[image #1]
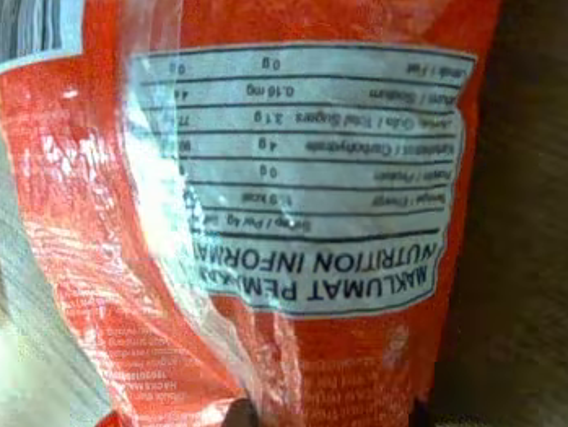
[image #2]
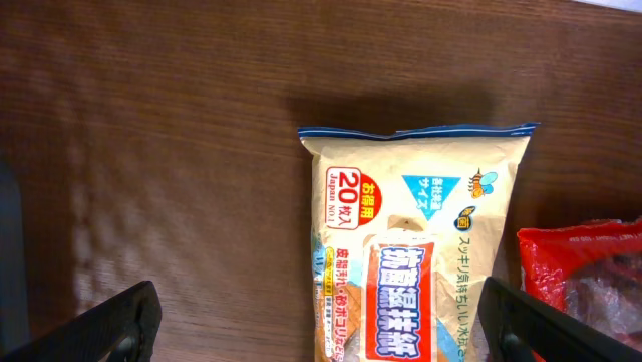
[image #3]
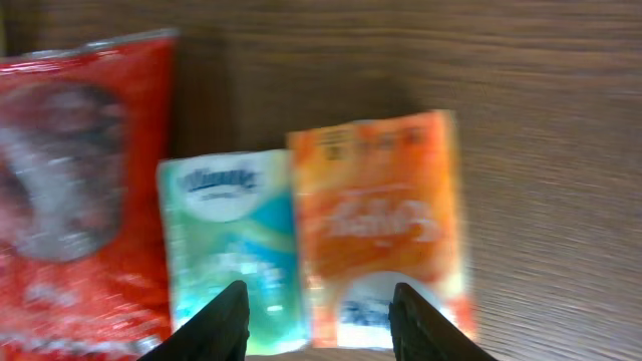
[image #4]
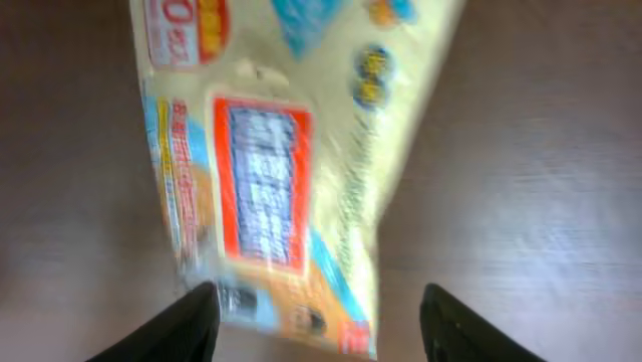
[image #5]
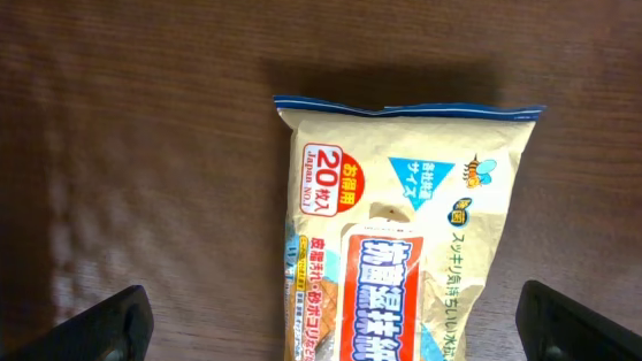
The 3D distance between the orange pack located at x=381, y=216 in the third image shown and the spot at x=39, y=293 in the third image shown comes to 151 millimetres.
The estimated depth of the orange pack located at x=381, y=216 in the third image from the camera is 101 millimetres.
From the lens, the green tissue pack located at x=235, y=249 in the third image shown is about 116 millimetres away.
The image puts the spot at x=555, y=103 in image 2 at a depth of 205 millimetres.
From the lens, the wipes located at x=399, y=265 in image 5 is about 205 millimetres away.
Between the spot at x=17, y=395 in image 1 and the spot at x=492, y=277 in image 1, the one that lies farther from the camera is the spot at x=17, y=395 in image 1.
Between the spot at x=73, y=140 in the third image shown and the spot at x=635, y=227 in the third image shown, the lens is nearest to the spot at x=635, y=227 in the third image shown.
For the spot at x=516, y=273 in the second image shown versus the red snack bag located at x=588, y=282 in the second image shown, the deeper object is the spot at x=516, y=273 in the second image shown.
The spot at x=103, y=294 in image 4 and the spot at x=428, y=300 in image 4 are 277 millimetres apart.
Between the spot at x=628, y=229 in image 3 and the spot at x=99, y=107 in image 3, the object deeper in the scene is the spot at x=99, y=107 in image 3.
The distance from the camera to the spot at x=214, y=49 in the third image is 155 millimetres.
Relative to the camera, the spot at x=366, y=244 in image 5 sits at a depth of 204 millimetres.
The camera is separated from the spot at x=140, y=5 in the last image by 224 millimetres.
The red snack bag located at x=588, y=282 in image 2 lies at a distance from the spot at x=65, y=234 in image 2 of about 374 millimetres.
